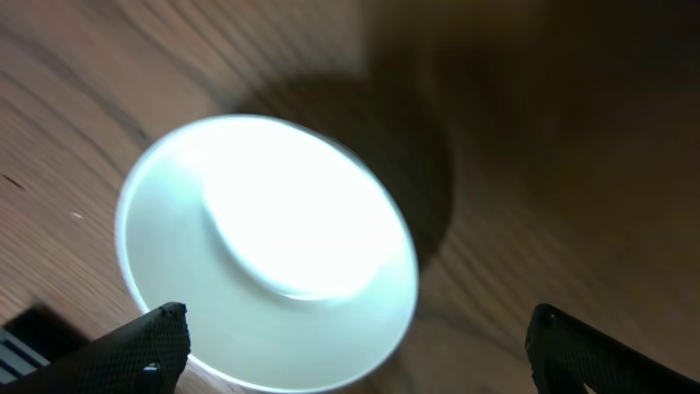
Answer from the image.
(1) Is the white bowl at (282, 344) beyond where the jaws end up after a 5 inches advance along their pointing direction? Return a boolean.
Solution: False
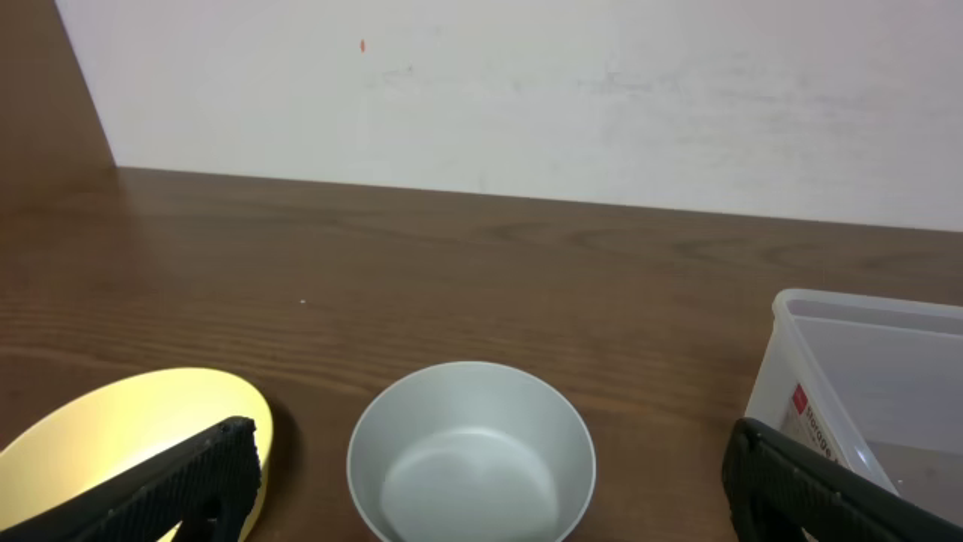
(2) Is the container at (858, 390) beyond where the jaws end up after a 4 inches advance along their pointing direction? Return a boolean.
Solution: True
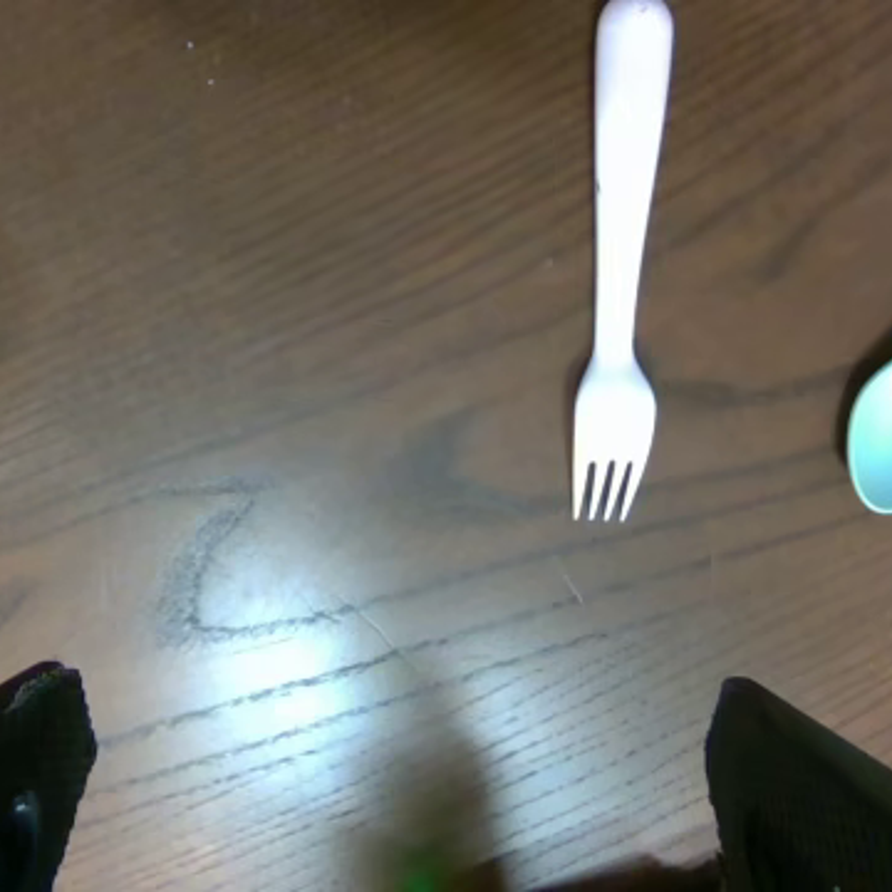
(3) Is the fork at (618, 405) beyond where the jaws end up after a 4.7 inches advance along their pointing direction? Return a boolean.
Solution: True
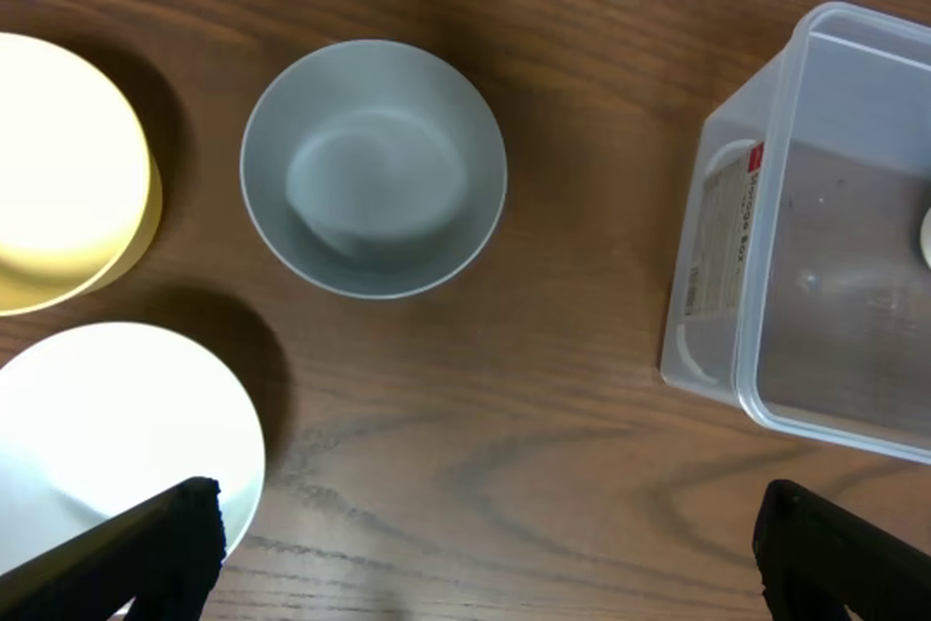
(4) Is the container at (824, 337) beyond where the jaws end up after a 20 inches advance along their pointing direction? Return a boolean.
Solution: False
